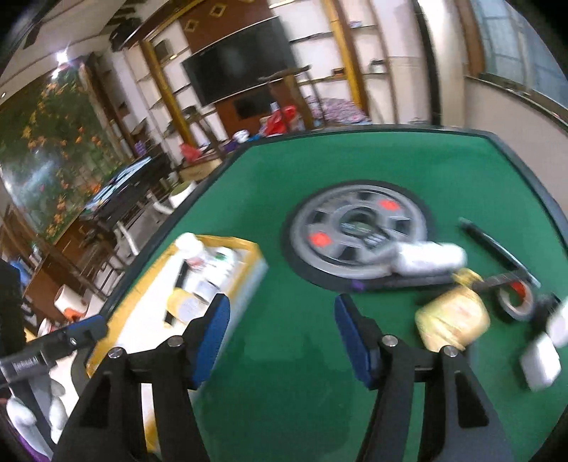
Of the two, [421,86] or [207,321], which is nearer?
[207,321]

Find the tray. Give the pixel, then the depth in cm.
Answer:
(248, 280), 26.1 cm

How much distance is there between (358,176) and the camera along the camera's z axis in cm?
39.3

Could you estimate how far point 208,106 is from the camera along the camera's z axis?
2.215 m

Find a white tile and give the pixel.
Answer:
(541,362)

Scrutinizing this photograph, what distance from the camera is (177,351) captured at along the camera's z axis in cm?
6.5

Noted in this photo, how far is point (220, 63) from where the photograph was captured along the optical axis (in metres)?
1.673

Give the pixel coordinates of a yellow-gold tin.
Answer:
(453,320)

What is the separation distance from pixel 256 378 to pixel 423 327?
0.172 meters

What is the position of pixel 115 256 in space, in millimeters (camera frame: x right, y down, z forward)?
(-1490, 149, 1526)

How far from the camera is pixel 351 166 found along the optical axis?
0.428m

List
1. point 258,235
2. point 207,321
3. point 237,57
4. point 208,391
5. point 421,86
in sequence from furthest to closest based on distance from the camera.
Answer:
point 237,57
point 421,86
point 258,235
point 208,391
point 207,321

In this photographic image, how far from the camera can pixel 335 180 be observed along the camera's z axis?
404 millimetres

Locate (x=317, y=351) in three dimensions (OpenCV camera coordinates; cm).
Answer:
(3.5, 11.1, 19.6)

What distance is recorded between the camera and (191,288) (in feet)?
1.004

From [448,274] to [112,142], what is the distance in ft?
12.106

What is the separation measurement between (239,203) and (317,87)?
2031 mm

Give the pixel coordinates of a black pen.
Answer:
(489,245)

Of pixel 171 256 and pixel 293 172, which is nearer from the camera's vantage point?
pixel 171 256

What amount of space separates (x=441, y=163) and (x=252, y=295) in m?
0.442

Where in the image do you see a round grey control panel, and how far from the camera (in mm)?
[356,234], 289 mm

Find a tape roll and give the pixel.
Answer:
[514, 296]

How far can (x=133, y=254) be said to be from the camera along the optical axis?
1.951 m
